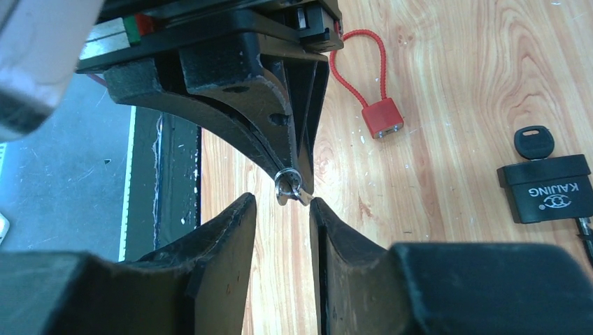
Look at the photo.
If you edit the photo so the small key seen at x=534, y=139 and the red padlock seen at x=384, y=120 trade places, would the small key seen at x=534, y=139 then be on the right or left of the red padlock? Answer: Left.
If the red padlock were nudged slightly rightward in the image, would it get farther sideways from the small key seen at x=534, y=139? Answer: No.
